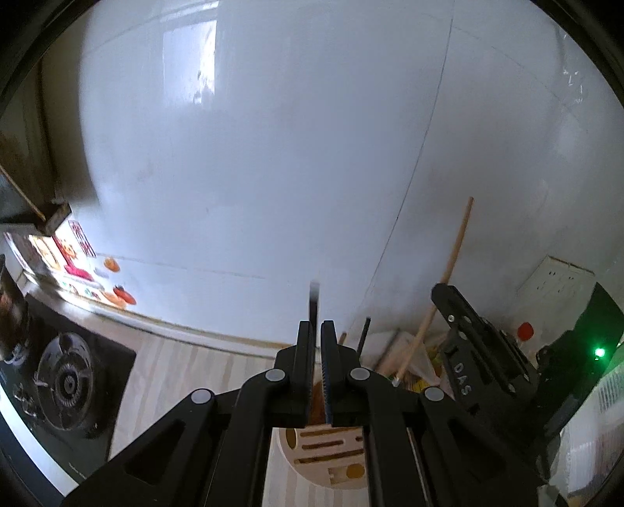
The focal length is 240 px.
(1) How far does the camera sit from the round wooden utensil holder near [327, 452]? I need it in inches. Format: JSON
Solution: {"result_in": 7}
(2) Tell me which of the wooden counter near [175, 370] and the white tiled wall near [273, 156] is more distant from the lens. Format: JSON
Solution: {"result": "wooden counter"}
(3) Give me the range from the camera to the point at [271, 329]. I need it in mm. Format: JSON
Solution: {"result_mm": 375}
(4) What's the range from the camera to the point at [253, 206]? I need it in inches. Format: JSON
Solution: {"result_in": 8}
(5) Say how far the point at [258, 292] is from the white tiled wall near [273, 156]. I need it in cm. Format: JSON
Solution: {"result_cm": 18}
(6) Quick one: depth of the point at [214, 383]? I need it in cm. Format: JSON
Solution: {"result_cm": 38}
